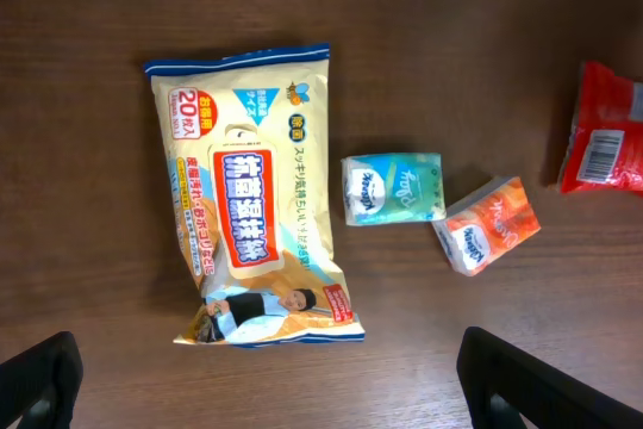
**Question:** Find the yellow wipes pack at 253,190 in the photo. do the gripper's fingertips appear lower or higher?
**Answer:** In the photo, the gripper's fingertips appear lower than the yellow wipes pack at 253,190.

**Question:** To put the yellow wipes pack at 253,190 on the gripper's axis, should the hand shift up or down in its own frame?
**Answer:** In the tool frame, the vertical direction toward the yellow wipes pack at 253,190 is down.

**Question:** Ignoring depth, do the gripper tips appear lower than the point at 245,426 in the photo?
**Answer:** No.

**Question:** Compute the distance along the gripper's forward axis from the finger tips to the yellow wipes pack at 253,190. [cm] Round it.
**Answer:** Counting only the direction the gripper points, the yellow wipes pack at 253,190 is ahead of the jaw tips by 19 centimeters.

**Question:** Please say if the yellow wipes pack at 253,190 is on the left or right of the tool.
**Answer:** With respect to the fingers, the yellow wipes pack at 253,190 is located on the left.

